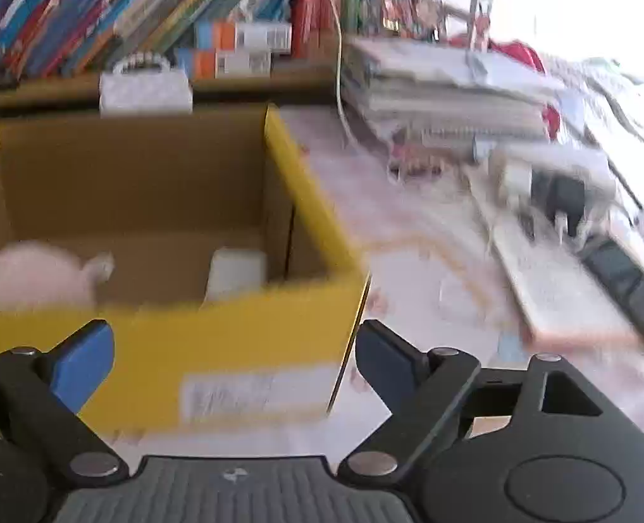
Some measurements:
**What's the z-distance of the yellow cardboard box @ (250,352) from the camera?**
Around 22.8 cm.

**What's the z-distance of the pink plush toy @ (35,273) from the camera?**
Around 25.8 cm.

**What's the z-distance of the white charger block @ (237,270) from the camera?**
Around 34.8 cm.

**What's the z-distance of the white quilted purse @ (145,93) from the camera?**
Around 55.6 cm.

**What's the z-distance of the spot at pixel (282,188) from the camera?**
Around 34.5 cm.

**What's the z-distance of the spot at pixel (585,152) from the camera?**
Around 55.7 cm.

